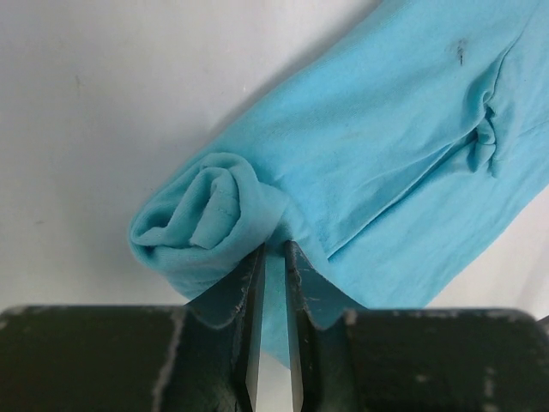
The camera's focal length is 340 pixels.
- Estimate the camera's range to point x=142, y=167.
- 129 millimeters
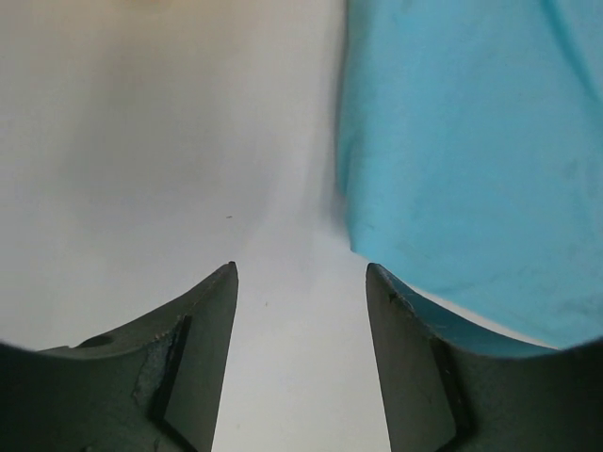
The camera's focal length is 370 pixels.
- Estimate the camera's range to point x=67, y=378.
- 47 millimeters
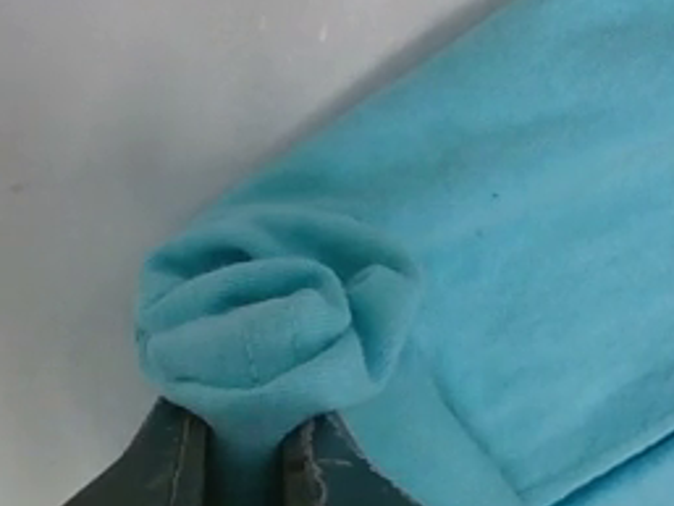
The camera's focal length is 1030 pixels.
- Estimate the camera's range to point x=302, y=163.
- 157 millimeters
